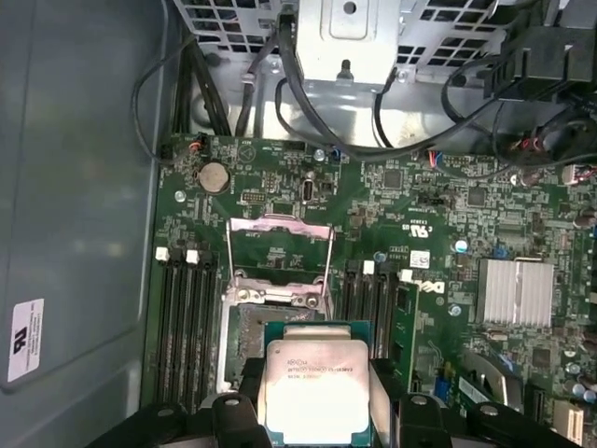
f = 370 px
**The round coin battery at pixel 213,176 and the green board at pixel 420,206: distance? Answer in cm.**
Straight line: 14.3 cm.

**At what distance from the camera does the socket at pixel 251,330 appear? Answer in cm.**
25.0 cm.

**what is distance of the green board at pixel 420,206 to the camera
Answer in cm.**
Maybe 25.4 cm.

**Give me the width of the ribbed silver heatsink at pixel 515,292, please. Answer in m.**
It measures about 0.047 m.

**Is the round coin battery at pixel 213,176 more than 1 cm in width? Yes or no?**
Yes

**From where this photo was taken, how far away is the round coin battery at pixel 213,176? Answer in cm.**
Depth: 25.2 cm.

